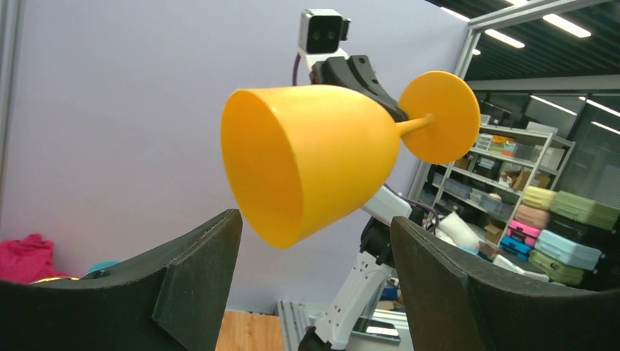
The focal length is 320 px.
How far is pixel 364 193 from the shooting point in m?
0.17

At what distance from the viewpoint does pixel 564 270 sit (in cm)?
304.4

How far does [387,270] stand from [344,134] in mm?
523

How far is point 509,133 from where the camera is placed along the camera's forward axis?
13.226ft

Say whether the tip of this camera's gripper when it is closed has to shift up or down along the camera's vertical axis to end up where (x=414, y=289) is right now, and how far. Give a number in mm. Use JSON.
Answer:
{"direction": "down", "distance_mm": 21}

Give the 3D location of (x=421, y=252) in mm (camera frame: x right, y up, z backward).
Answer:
(35, -24, -104)

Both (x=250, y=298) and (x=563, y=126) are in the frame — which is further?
(x=563, y=126)

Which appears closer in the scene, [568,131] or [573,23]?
[573,23]

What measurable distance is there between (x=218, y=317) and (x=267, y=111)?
0.286 ft

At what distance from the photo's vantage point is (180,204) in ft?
2.69

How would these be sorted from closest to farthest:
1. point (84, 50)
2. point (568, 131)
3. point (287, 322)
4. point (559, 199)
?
point (84, 50), point (287, 322), point (559, 199), point (568, 131)

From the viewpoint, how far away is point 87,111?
0.71 m

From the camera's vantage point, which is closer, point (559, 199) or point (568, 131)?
point (559, 199)

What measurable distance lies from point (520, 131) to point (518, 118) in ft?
1.88

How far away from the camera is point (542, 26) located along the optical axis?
10.329 feet

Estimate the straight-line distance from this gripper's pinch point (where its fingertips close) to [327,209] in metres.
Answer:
0.009

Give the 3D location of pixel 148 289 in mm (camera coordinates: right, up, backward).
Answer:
(-37, -24, -69)

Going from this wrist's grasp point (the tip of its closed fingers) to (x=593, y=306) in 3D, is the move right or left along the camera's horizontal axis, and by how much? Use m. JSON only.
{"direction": "right", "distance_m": 0.039}

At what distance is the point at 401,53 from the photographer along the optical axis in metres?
0.81

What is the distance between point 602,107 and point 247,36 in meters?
4.58

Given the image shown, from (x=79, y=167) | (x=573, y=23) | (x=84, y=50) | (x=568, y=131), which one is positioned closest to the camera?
(x=84, y=50)

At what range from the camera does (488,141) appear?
14.109 ft

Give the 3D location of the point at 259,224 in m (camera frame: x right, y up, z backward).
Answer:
(-0.031, -0.026, -0.176)

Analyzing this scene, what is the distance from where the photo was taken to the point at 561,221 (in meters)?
3.21

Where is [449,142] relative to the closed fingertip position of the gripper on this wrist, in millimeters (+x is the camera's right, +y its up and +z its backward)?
(109, 47, -106)

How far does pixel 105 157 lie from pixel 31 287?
84.9 centimetres

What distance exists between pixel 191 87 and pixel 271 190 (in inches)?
26.99
